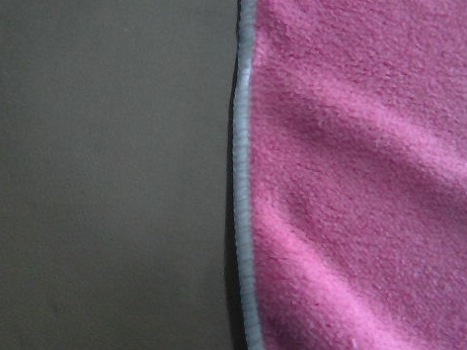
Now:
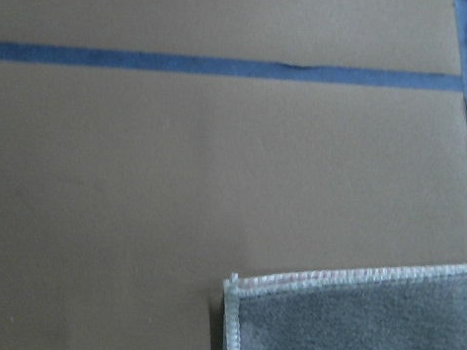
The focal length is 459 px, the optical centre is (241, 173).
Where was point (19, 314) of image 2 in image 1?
out of view
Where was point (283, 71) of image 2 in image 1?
out of view
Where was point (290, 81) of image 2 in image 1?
out of view
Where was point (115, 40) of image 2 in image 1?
out of view
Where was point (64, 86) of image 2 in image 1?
out of view
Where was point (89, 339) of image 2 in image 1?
[46, 36]
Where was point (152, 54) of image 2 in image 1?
out of view
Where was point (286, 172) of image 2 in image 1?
out of view
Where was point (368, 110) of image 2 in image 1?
out of view
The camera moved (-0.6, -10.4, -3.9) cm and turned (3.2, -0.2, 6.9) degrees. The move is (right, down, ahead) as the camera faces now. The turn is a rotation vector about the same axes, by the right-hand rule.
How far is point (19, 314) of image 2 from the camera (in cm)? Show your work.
Match in image 1: out of view, so can't triangulate
Depth by eye ≈ 20.0 cm
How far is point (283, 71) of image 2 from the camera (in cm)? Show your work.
Match in image 1: out of view, so can't triangulate
Depth by eye ≈ 24.3 cm
